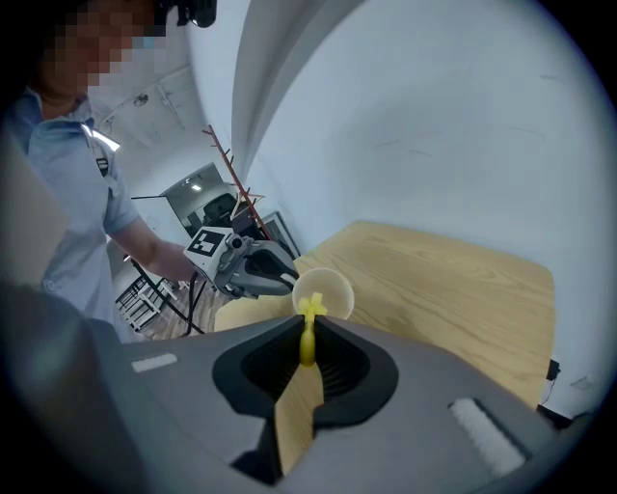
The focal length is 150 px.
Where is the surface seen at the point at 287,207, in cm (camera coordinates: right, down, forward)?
(-19.3, -32.0, 123.6)

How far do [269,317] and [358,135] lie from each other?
0.52m

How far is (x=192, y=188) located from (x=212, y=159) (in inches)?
37.11

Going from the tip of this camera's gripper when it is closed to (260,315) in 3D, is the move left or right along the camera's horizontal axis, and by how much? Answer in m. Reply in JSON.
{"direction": "left", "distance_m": 0.109}

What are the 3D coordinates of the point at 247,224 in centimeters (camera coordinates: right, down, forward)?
(-59.2, -19.3, 130.6)

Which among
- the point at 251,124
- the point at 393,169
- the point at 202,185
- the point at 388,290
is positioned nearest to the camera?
the point at 388,290

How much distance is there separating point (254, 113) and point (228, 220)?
2.804 ft

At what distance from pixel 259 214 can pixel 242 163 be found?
758 millimetres

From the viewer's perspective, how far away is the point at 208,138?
2304 mm

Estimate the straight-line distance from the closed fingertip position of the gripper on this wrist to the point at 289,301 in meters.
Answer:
0.24

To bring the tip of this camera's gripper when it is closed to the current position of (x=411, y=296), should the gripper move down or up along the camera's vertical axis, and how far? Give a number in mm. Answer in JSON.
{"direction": "down", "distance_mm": 37}

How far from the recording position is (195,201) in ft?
9.85

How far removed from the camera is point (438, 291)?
0.20m

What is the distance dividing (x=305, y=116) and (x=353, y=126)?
224 mm

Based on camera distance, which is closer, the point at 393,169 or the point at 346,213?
the point at 393,169

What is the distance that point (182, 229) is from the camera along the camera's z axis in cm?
209.6

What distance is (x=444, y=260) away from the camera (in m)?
0.24

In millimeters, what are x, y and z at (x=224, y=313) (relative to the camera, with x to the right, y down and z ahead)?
(-248, 198, 363)

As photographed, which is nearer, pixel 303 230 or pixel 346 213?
pixel 346 213

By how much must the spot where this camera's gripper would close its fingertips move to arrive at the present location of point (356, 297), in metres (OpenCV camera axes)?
(0.096, 0.049, 0.157)

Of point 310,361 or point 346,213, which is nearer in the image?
point 310,361

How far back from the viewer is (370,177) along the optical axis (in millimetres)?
398

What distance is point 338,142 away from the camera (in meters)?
0.41

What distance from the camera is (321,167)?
1.826ft

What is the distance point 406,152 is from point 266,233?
1.22 meters

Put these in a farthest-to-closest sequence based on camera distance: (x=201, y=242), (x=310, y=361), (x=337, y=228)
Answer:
(x=337, y=228)
(x=201, y=242)
(x=310, y=361)

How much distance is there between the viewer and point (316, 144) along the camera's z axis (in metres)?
0.49
